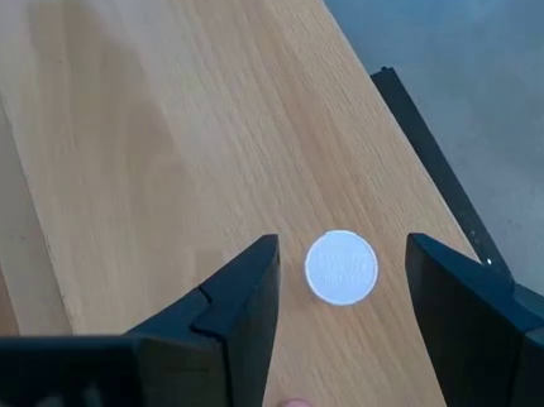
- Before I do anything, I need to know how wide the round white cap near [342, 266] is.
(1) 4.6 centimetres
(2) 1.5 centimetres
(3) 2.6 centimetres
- (3) 2.6 centimetres
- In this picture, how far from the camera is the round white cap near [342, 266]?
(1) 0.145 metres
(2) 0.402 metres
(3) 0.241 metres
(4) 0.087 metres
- (1) 0.145 metres
